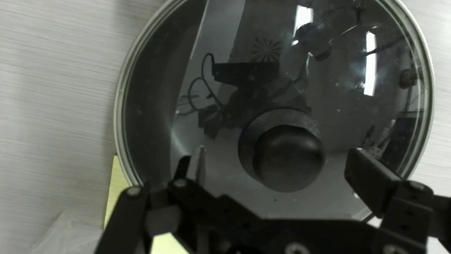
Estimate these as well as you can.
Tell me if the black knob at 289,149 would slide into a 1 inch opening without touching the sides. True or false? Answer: false
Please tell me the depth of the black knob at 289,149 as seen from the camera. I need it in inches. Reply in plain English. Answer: 6.4 inches.
